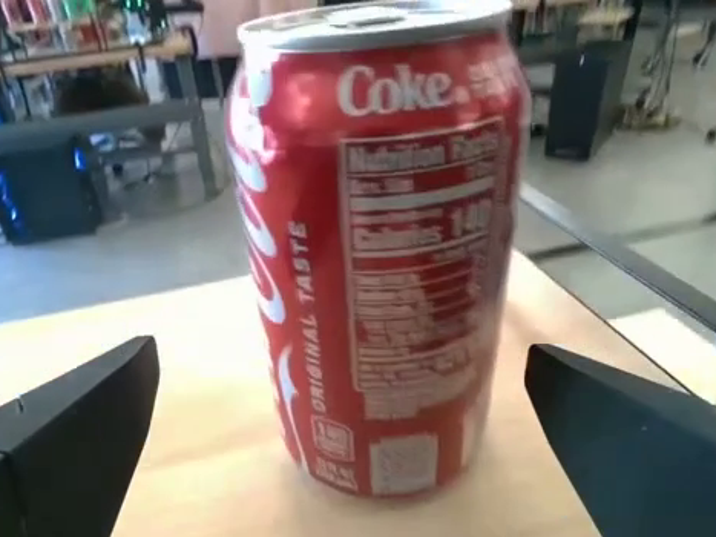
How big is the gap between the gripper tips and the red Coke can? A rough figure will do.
0.03 meters
